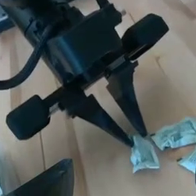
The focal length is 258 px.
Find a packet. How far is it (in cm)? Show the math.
Location: (145, 156)
Opposite edges: (131, 154), (154, 150)
Span in pixels = √((154 - 131)² + (154 - 150)²) = 23 px
True span ≈ 2.3 cm
Distance from the camera = focal length × true span / span in pixels = 258 × 2.3 / 23 = 25.8 cm
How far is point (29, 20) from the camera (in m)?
0.239
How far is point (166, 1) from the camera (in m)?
0.419
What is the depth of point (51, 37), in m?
0.232
